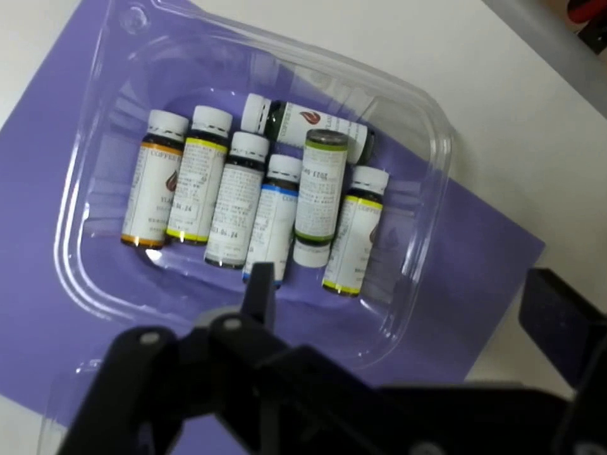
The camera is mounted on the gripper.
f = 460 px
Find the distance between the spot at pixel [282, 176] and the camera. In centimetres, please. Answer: 27.0 centimeters
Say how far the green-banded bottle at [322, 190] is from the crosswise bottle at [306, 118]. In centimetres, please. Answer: 4.5 centimeters
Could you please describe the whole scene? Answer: A clear plastic container holds seven small dark bottles with white caps and printed labels, some with orange, yellow, blue or green bands. The container rests on a purple sheet laid over a white surface. Black gripper parts show along the bottom and right side of the view.
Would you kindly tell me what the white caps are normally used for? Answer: They are normally used to close containers and keep the contents from spilling.
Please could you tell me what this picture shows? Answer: It shows a group of small labelled bottles in a clear plastic container on a purple sheet, with a black gripper in the foreground.
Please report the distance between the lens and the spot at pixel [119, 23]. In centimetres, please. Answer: 27.5 centimeters
